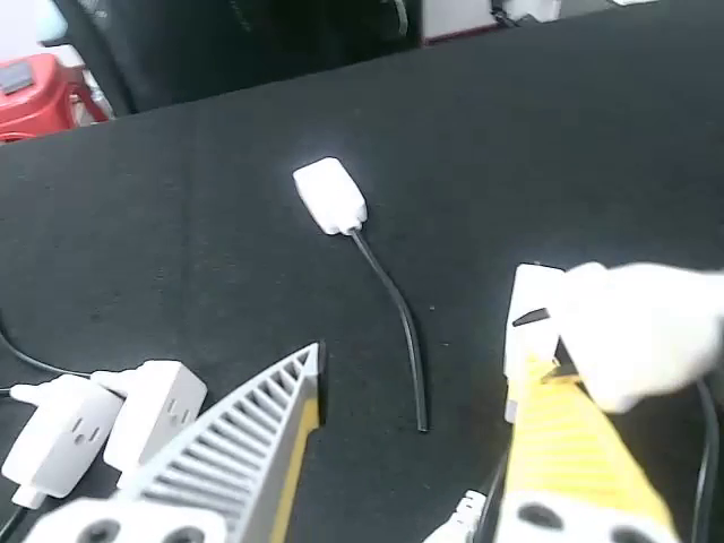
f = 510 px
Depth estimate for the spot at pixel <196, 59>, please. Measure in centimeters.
66.8 cm

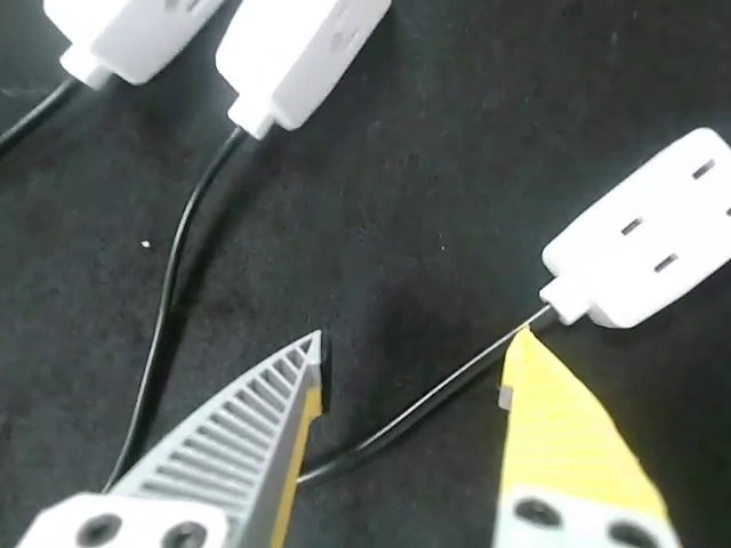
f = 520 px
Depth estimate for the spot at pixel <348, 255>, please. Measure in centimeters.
15.2 cm

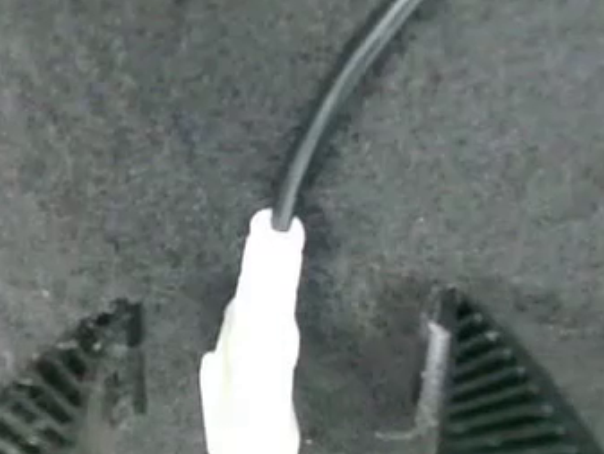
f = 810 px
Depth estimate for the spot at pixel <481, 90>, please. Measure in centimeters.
11.1 cm

